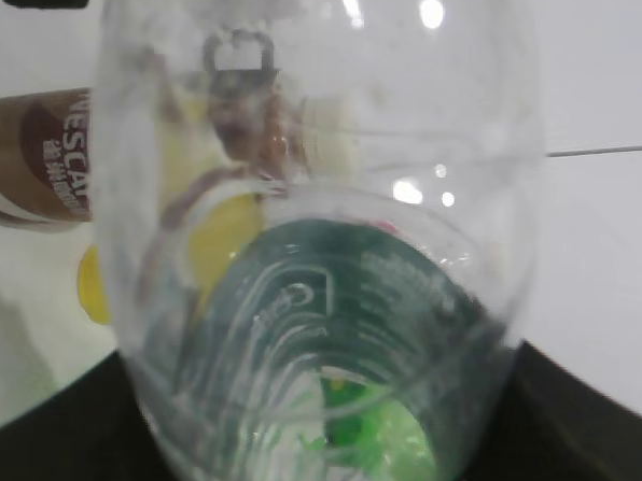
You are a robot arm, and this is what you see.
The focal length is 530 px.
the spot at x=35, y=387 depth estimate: 242 mm
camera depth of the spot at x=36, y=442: 69 mm
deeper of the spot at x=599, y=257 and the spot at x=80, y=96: the spot at x=599, y=257
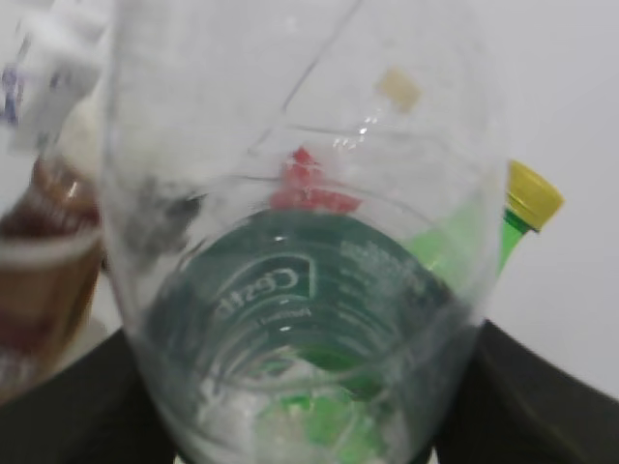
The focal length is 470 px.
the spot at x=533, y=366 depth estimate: 77 mm
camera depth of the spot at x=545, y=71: 368 mm
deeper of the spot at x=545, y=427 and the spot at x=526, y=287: the spot at x=526, y=287
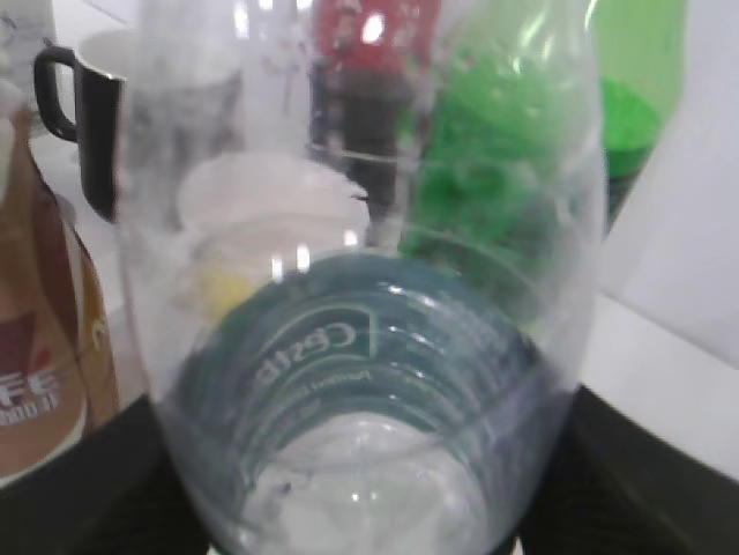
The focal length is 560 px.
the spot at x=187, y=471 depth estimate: 91 mm
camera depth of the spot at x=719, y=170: 282 mm
